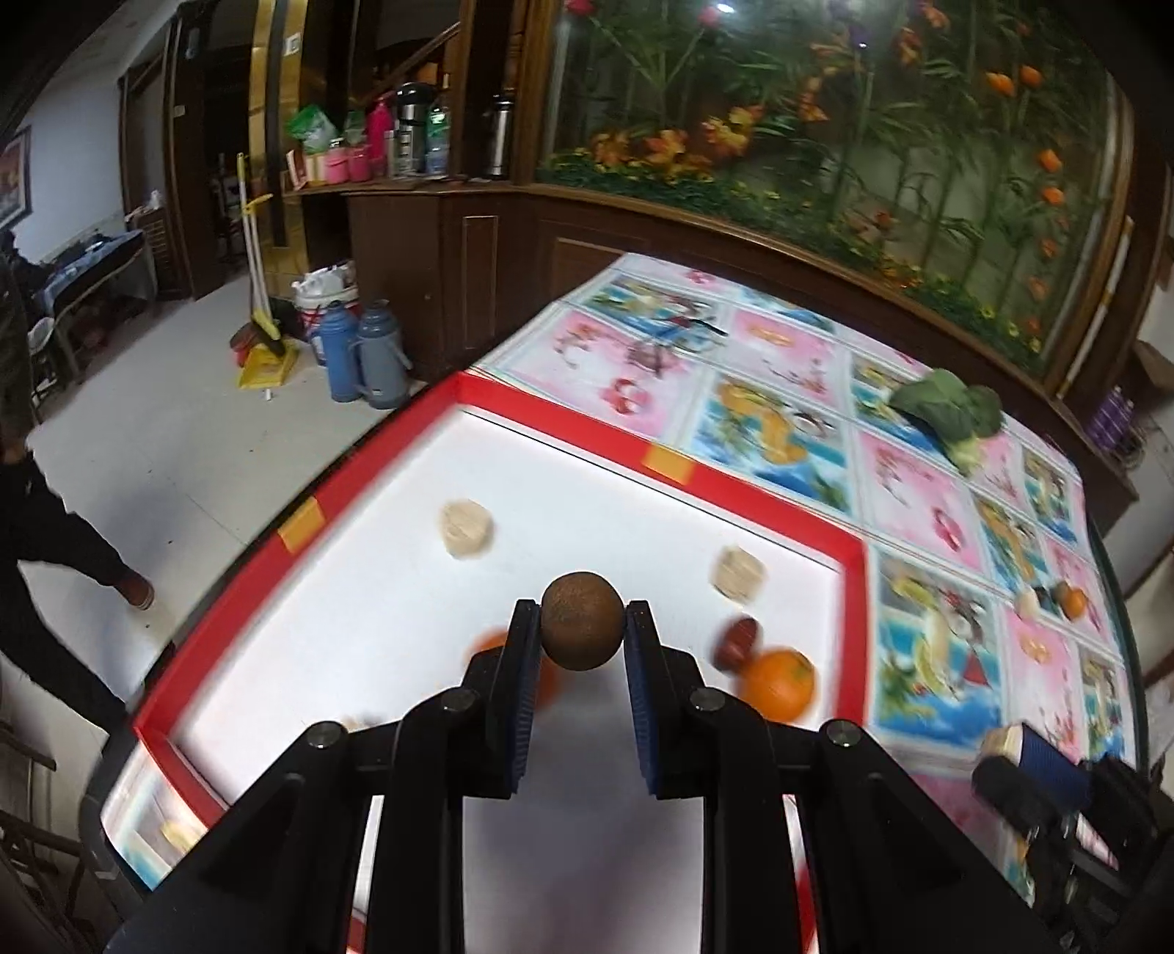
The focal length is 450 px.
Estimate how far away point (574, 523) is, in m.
0.225
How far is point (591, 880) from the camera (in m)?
0.116
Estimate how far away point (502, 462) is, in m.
0.245
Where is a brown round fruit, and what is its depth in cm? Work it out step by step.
Location: (580, 604)
Edges: (582, 572), (582, 670)
Span in pixels = 670 − 572 = 98 px
Physical span ≈ 2.7 cm
Distance = focal length × physical span / span in pixels = 450 × 2.7 / 98 = 12.4 cm
